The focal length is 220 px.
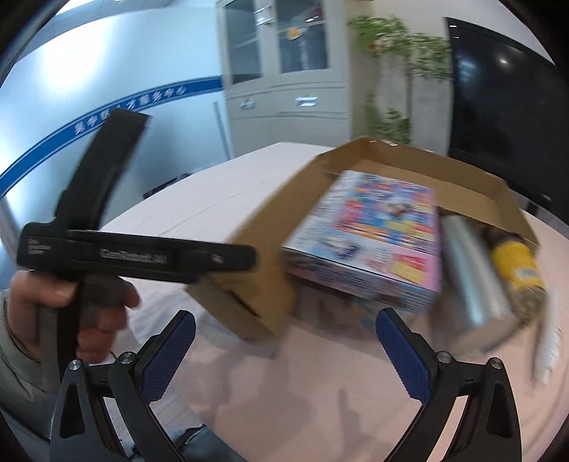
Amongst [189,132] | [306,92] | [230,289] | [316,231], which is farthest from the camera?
[189,132]

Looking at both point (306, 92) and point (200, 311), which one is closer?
point (200, 311)

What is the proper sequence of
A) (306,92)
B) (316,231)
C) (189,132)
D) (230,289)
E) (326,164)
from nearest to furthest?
(230,289) → (316,231) → (326,164) → (306,92) → (189,132)

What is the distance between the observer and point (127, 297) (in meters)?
0.150

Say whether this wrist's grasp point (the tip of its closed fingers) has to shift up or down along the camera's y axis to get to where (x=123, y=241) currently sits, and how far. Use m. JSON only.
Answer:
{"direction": "up", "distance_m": 0.040}

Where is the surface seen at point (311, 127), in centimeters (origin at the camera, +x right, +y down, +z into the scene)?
(11.7, -58.8, 97.0)

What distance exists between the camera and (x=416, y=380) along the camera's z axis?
62 millimetres

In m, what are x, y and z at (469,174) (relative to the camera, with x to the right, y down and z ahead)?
(0.518, -0.204, 0.441)

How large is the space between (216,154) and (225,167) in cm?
88.2

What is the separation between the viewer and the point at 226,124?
137.7cm

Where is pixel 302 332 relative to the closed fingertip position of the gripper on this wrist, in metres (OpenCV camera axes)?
(0.016, 0.069, 0.124)

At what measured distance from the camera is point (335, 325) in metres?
0.255

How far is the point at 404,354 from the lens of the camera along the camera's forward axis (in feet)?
0.248

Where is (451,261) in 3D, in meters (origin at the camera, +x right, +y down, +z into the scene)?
(0.202, 0.018, 0.215)

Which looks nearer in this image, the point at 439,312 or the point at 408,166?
the point at 439,312

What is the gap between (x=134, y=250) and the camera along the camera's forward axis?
0.137m

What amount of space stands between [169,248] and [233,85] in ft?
4.645

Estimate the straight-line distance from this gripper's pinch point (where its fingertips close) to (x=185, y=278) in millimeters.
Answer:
94

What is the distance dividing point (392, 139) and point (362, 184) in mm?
923

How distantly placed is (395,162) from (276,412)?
68.6 centimetres

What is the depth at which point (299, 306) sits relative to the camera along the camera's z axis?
0.284 metres

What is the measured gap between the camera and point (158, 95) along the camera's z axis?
956mm

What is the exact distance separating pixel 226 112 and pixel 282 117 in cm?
51.9

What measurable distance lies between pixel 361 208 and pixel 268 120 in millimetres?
1078

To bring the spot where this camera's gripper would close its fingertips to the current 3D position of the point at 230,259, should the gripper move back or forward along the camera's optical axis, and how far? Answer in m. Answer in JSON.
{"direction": "forward", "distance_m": 0.055}

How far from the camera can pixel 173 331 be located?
0.083 m

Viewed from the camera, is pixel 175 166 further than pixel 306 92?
Yes
